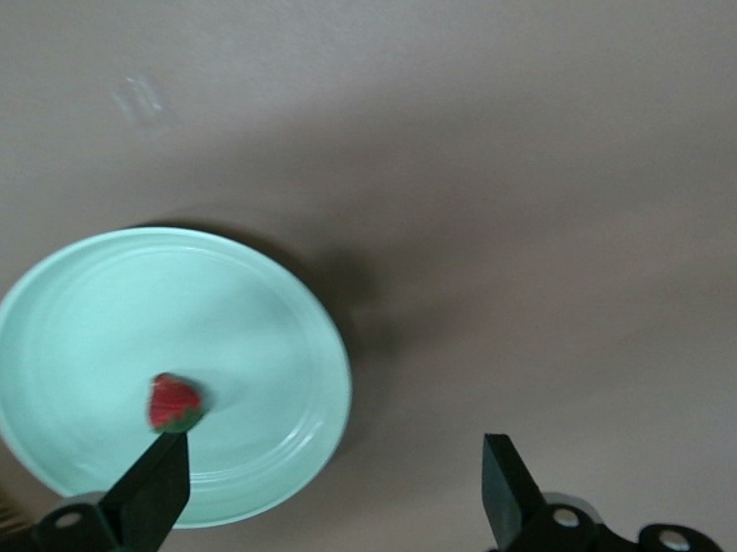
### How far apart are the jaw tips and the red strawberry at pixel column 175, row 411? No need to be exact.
157mm

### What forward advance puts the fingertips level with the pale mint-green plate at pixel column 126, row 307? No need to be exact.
122mm

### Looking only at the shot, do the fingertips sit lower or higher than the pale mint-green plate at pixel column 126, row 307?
Lower

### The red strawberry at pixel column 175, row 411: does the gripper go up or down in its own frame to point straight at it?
Down

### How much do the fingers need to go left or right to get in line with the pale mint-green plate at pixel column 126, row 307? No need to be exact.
129mm to the left

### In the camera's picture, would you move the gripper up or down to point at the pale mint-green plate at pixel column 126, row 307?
Up

